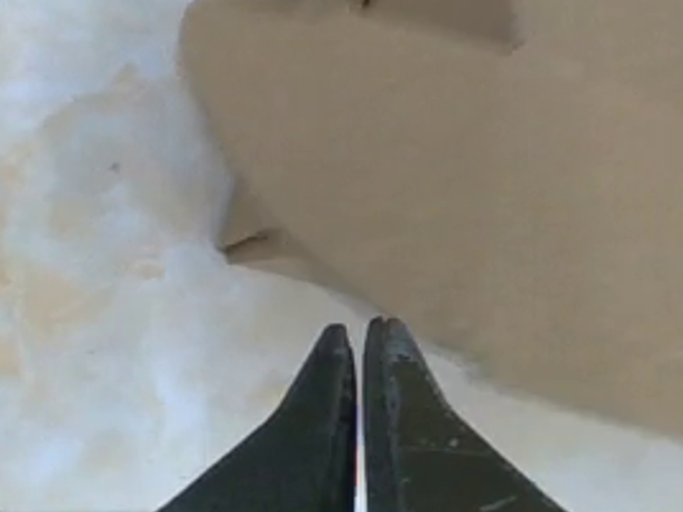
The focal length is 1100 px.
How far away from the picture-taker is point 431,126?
174 millimetres

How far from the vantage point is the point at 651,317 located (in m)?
0.179

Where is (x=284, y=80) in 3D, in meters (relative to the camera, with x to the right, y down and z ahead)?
(-0.009, -0.027, 0.170)

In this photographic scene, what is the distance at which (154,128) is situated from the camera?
0.301m

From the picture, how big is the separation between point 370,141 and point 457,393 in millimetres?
172

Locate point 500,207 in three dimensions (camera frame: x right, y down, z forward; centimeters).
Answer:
(2.5, -0.8, 17.3)

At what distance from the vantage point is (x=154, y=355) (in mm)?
294

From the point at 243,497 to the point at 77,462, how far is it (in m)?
0.205

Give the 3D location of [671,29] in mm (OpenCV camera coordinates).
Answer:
(68, -47, 223)

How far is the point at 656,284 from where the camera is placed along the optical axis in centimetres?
18.2

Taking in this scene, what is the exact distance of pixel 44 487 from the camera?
10.99 inches

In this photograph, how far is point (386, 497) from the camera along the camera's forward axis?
3.53 inches

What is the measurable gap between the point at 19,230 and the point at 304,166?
0.466ft

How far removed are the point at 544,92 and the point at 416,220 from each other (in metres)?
0.040

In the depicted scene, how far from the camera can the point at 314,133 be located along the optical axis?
16.8 centimetres

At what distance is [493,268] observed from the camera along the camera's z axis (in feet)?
0.552
